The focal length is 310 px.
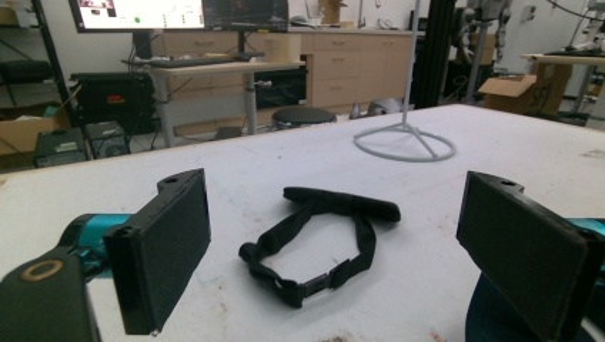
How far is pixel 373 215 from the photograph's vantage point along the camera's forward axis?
0.827ft

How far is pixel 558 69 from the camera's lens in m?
1.961

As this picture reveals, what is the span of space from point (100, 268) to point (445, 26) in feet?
10.685

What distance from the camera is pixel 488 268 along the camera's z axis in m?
0.086

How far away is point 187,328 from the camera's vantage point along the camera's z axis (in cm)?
15.9

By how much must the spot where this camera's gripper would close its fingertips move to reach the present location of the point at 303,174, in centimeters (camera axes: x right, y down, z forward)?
(-0.9, -0.4, 22.4)

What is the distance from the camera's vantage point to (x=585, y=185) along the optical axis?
1.059 ft

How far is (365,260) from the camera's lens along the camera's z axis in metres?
0.200

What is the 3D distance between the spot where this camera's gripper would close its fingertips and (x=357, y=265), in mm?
100

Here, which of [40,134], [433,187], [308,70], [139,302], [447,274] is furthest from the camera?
[308,70]

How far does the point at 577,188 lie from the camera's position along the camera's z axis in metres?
0.315

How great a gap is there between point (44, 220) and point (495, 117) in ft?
2.249

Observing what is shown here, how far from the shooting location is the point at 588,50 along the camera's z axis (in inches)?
65.77

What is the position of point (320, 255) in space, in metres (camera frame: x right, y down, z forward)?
(0.012, 0.058, 0.213)

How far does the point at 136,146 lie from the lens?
2285 millimetres

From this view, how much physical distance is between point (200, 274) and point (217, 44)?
8.224 ft

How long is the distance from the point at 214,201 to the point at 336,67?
2.903m

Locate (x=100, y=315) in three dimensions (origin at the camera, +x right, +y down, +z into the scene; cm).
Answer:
(-10.8, 7.7, 16.4)

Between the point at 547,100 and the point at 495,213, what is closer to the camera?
the point at 495,213

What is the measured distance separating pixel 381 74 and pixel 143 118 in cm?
232.6

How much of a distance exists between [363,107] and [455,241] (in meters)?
3.190

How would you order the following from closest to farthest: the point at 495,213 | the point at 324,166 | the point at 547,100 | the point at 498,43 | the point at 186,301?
the point at 495,213 < the point at 186,301 < the point at 324,166 < the point at 547,100 < the point at 498,43

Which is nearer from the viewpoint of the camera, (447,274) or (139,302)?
(139,302)

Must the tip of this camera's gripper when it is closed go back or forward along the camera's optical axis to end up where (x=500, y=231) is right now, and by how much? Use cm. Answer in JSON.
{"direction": "back", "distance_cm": 3.2}

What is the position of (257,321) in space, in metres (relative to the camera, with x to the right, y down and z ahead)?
(-0.024, 0.080, 0.164)

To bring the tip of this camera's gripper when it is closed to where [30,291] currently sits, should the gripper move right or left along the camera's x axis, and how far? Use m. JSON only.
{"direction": "left", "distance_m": 0.056}

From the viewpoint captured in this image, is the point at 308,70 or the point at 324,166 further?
the point at 308,70
